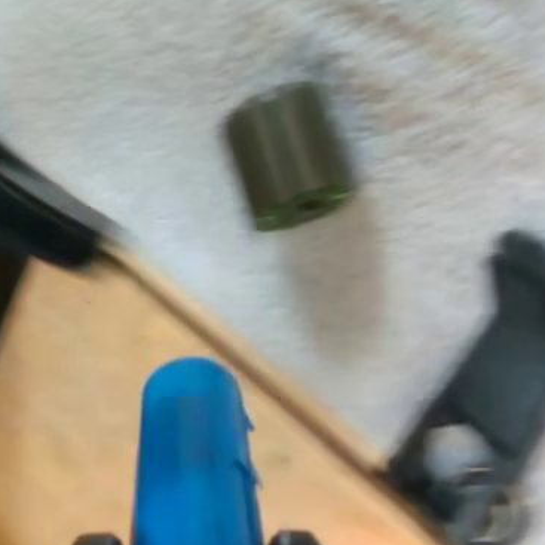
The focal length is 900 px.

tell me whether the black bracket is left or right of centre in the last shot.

Right.

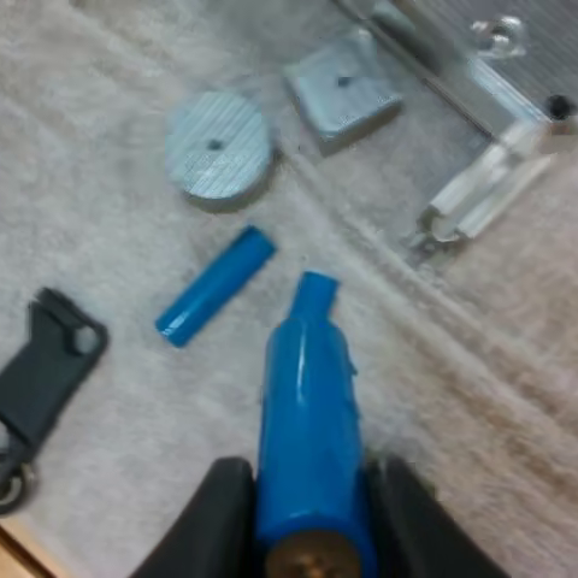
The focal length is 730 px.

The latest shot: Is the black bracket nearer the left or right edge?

Left.

